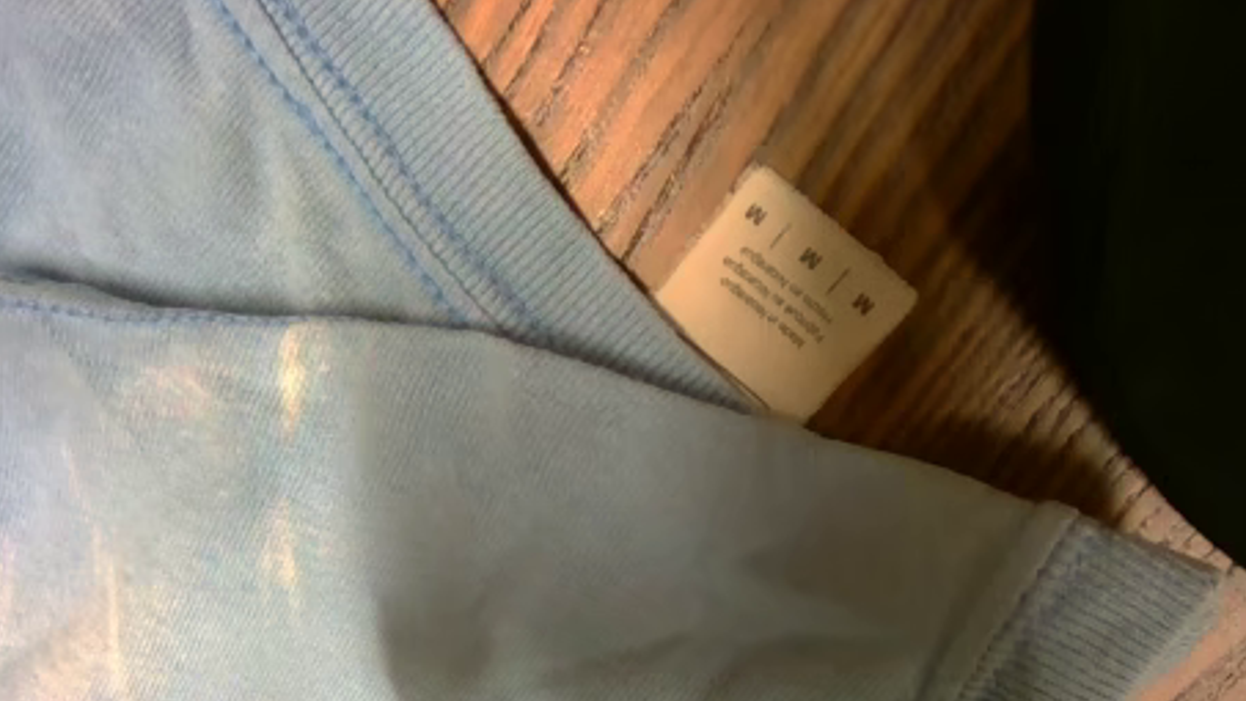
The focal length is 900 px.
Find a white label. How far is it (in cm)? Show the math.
Position in the image: (785, 298)
Opposite edges: (704, 232), (860, 363)
Span in the image = √((860 - 704)² + (363 - 232)²) = 204 px
Real span ≈ 2.6 cm
Distance from the camera = focal length × real span / span in the image = 900 × 2.6 / 204 = 11.5 cm
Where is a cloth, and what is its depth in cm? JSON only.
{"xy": [265, 465], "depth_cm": 13.1}
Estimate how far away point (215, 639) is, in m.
0.143
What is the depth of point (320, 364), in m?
0.123
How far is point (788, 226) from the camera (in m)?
0.110
